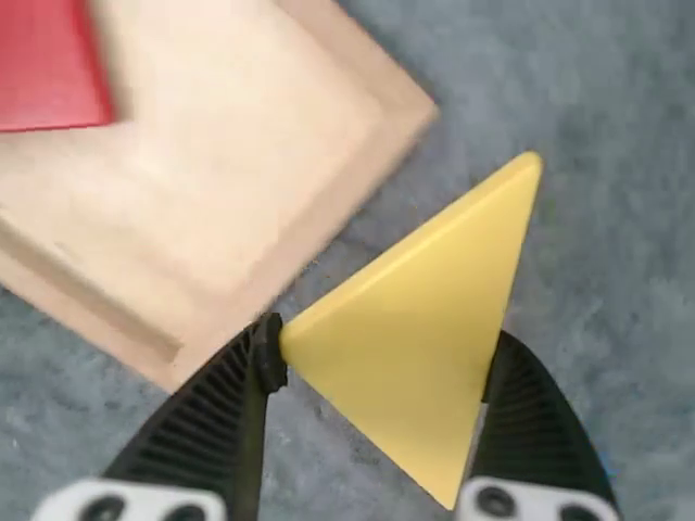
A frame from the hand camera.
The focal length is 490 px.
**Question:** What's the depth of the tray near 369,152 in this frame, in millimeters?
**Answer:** 158

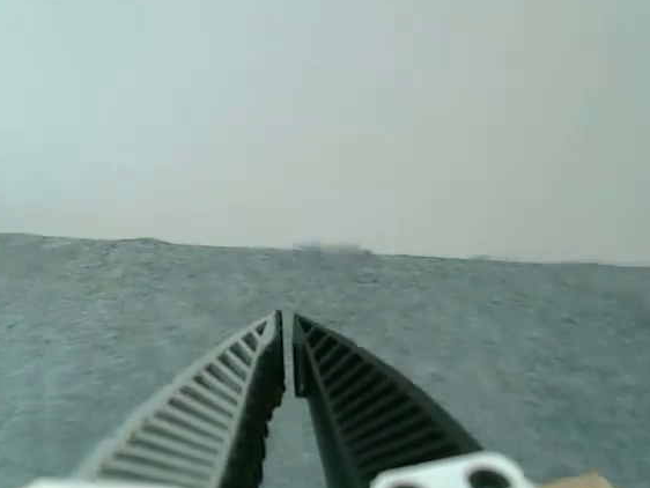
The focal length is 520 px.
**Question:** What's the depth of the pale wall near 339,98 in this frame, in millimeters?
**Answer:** 417

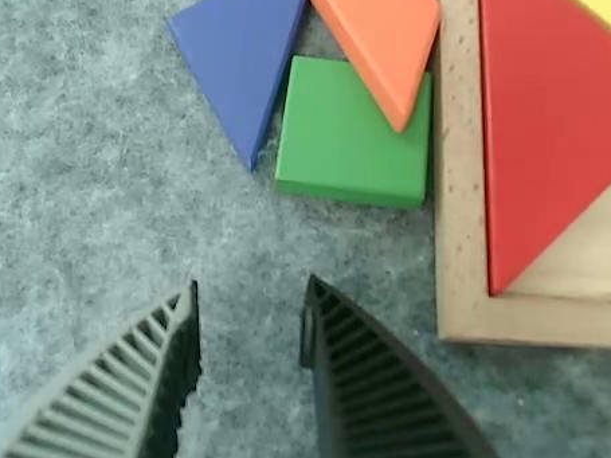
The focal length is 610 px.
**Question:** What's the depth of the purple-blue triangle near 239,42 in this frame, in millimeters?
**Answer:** 148

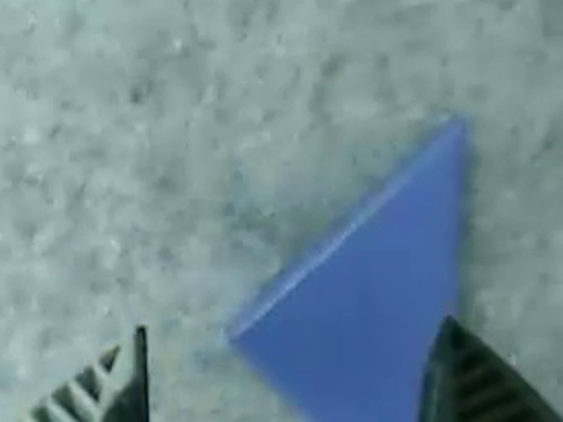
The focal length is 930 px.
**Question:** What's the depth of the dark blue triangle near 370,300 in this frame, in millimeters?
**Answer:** 132

